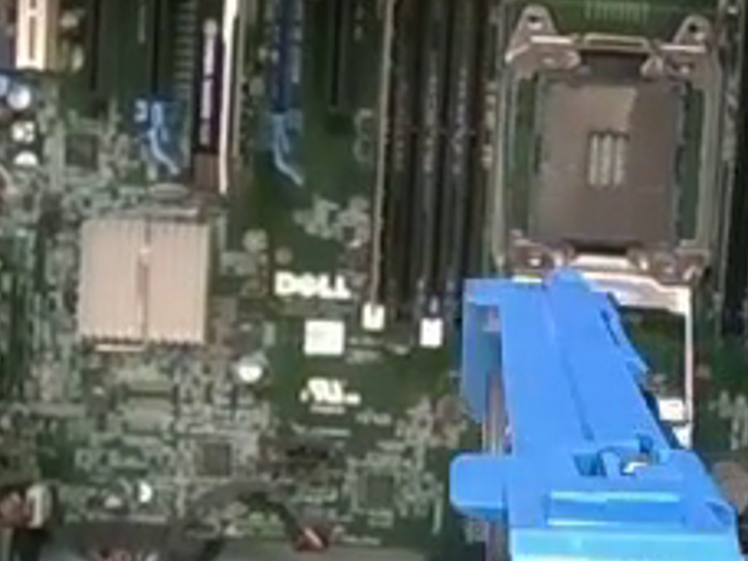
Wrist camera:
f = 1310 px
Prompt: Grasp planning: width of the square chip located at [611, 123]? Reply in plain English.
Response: The square chip located at [611, 123]: about 4.9 cm.

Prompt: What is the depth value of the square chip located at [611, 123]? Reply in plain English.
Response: I'd estimate 45.4 cm.

